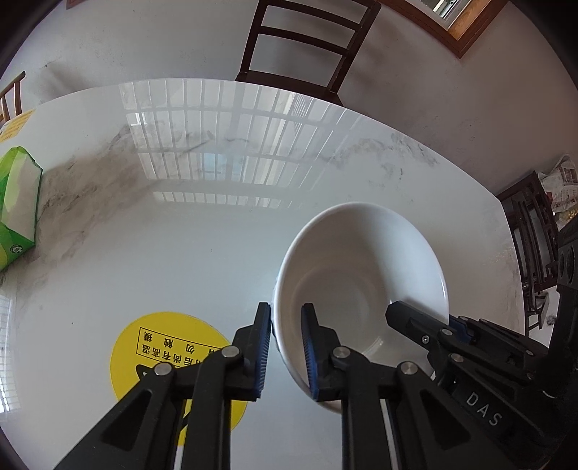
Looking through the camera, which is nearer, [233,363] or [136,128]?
[233,363]

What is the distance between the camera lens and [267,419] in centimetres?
11.9

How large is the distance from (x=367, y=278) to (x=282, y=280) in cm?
9.1

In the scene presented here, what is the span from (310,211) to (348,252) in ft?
0.187

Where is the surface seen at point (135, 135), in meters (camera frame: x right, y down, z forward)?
(-0.150, -0.115, 0.163)

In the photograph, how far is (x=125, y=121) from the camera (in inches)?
6.47

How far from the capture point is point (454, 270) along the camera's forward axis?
0.217 metres

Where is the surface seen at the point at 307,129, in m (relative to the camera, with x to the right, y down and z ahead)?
(0.026, -0.134, 0.221)

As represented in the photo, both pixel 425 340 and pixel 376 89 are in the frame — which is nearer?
pixel 425 340

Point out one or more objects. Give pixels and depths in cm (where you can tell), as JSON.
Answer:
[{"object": "white marbled counter", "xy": [173, 231], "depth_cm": 14.6}, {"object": "green tissue pack", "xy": [16, 206]}, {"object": "round yellow sticker", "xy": [144, 347], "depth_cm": 11.5}, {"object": "dark wooden chair", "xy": [307, 39]}, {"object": "smaller yellow label", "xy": [14, 126]}]

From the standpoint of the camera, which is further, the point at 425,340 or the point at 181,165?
the point at 181,165

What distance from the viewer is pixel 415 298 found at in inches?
5.22

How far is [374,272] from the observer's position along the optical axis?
5.96 inches

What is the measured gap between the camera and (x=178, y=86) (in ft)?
0.655

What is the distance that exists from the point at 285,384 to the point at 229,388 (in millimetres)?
84

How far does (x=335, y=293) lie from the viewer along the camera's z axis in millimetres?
153

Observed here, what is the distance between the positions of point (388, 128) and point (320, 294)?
0.287 meters

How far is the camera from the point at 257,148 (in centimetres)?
19.2
